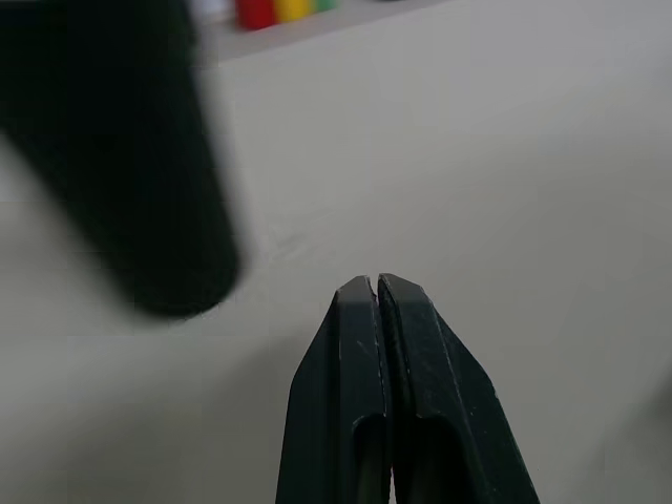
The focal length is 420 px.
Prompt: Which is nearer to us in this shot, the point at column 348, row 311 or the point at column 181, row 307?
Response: The point at column 348, row 311 sits closer.

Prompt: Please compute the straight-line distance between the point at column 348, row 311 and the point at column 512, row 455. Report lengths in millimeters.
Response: Approximately 33 mm.

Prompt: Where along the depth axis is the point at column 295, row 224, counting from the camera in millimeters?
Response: The camera is 206 mm from the point at column 295, row 224.

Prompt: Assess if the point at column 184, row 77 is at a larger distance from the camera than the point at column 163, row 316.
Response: no

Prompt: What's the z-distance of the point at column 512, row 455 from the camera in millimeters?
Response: The camera is 56 mm from the point at column 512, row 455.

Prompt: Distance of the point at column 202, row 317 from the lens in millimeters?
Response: Roughly 170 mm from the viewpoint.

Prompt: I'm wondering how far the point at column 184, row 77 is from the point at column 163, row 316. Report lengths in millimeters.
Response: About 95 mm, straight-line.

